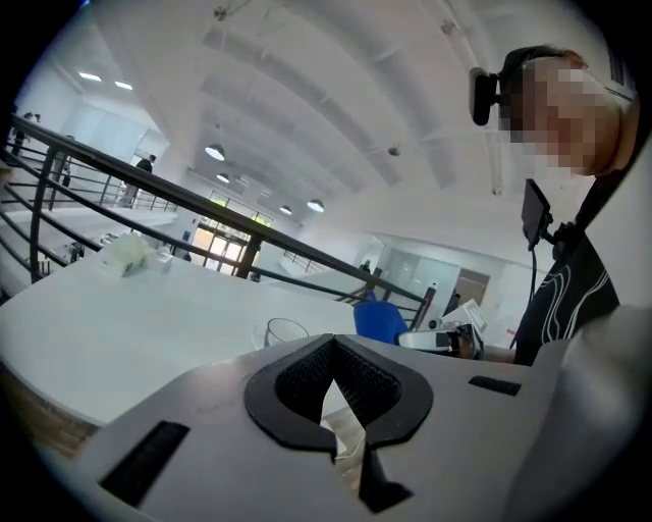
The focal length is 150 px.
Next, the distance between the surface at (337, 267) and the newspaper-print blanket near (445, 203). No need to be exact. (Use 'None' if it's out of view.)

None

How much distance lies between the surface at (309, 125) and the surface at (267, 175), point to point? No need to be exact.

10 feet

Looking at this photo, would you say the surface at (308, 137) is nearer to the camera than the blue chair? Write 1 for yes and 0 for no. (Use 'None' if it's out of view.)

0

